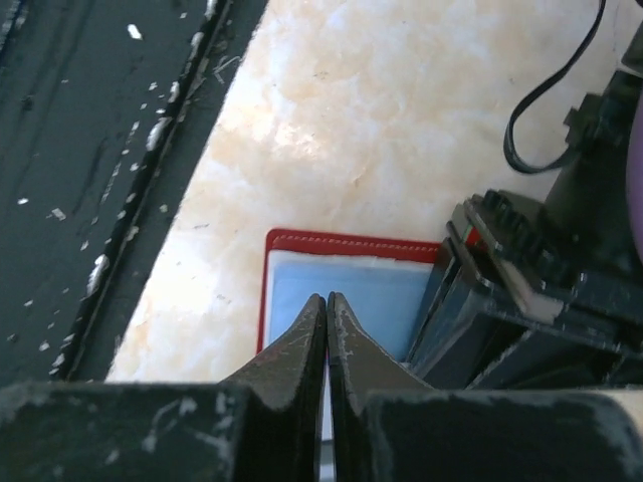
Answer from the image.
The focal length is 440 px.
Question: Q: distance between the surface at 599,302 and the surface at 270,284? Give it in centimetres.
Answer: roughly 12.1 cm

Question: Check if the surface at 270,284 is closer to camera than the surface at 599,302.
Answer: no

Question: Find the depth of the surface at 491,40. Give it in centimetres.
Answer: That's 18.6 cm.

